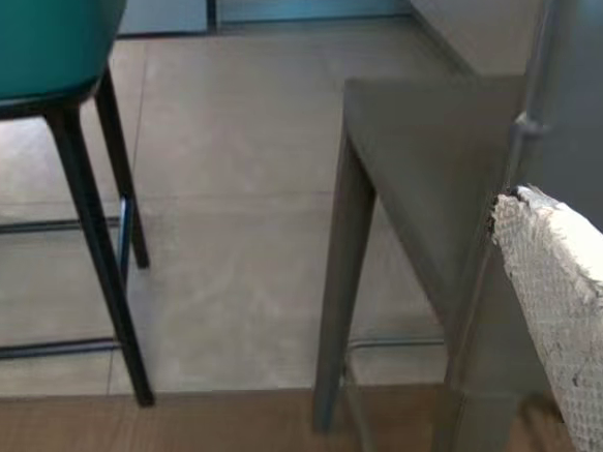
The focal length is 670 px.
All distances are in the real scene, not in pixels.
Measure the straight-line distance from the spot at pixel (583, 58) to the spot at pixel (363, 33). 2.260 m.
Is it more than 0.2 m from the camera to the spot at pixel (599, 102)? Yes.
In terms of depth, which comes first from the camera: the spot at pixel (174, 31) or the spot at pixel (589, 175)? The spot at pixel (589, 175).
Camera-to-spot at pixel (414, 412) range? 1.087 m.
